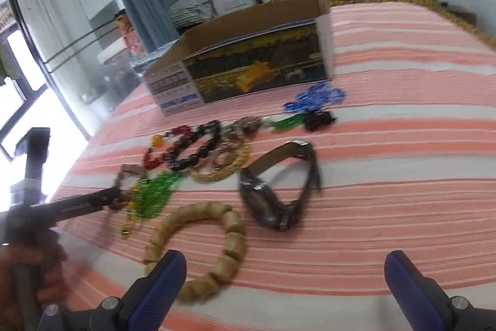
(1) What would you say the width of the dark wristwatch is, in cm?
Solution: About 6.0 centimetres
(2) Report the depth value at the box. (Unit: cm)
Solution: About 26.3 centimetres
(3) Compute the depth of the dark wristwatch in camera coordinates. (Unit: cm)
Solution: About 15.5 centimetres
